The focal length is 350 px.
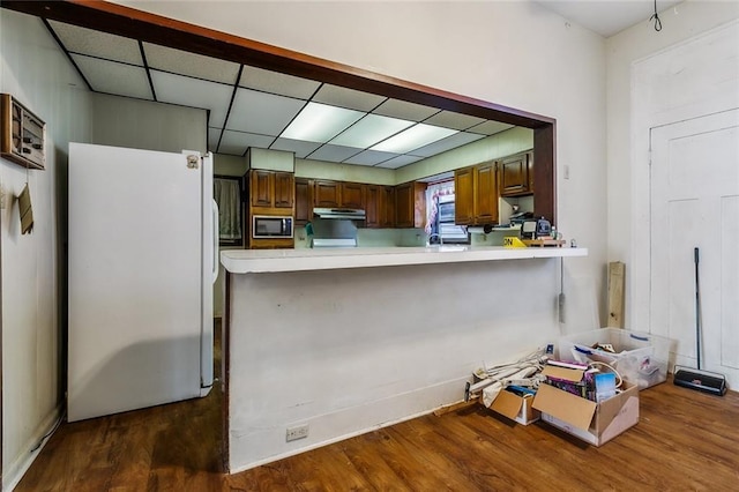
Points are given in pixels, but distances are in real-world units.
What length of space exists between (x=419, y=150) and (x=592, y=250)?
106 inches

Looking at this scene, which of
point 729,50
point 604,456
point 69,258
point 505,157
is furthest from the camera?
point 505,157

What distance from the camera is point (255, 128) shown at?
13.5 ft

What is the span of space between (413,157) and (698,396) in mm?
4220

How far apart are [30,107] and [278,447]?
223cm

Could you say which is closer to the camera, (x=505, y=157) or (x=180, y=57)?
(x=180, y=57)

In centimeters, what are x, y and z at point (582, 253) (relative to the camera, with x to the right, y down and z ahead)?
(163, 6, 271)

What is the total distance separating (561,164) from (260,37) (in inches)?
99.4

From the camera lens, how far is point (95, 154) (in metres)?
2.28

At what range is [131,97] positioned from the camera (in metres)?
3.25

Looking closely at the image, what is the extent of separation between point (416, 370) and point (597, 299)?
209 centimetres

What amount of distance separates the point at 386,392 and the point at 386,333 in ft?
1.19

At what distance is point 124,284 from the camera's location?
2.36m

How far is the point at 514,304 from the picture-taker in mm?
2764

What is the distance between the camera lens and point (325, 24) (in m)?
1.99

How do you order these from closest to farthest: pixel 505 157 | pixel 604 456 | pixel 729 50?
1. pixel 604 456
2. pixel 729 50
3. pixel 505 157

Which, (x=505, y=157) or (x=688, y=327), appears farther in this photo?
(x=505, y=157)

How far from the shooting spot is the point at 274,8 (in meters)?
1.86

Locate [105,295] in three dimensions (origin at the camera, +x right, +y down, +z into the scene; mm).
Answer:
(-1721, 320, 2309)

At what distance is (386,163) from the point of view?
5988 mm

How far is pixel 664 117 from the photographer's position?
9.82 feet

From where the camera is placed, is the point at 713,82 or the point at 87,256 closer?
the point at 87,256

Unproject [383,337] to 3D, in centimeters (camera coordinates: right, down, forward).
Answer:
(9, 57, 220)
